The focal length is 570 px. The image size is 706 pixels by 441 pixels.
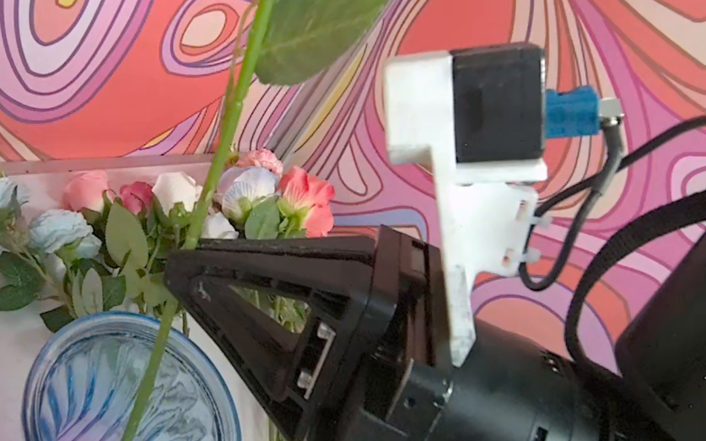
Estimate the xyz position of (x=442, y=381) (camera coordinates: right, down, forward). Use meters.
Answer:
(0.023, 0.042, 0.172)

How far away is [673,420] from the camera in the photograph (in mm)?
190

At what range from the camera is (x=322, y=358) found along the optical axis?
199mm

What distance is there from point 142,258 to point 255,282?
15.16 inches

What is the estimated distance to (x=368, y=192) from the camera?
2.970ft

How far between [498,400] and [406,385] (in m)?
0.045

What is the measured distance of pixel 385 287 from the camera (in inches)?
7.77

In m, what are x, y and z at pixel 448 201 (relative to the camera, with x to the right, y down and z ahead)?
(0.027, -0.006, 0.183)

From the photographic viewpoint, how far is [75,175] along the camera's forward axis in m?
0.559

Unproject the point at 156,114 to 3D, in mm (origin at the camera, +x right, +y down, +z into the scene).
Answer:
(-264, -133, 714)

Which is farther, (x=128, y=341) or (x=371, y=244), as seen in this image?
(x=128, y=341)

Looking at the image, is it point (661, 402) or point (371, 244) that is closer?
point (661, 402)

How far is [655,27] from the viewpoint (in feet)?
2.270

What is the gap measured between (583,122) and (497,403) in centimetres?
8.7

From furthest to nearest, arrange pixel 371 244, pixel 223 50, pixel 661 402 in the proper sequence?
pixel 223 50 → pixel 371 244 → pixel 661 402

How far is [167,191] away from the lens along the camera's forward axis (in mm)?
589

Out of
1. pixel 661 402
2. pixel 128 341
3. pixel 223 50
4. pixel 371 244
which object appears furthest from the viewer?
pixel 223 50

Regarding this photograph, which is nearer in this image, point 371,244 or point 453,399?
point 453,399

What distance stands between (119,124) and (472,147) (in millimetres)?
608

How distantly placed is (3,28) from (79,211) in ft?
0.604

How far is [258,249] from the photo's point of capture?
8.57 inches

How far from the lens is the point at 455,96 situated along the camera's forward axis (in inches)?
6.91

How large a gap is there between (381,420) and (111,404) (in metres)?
0.160
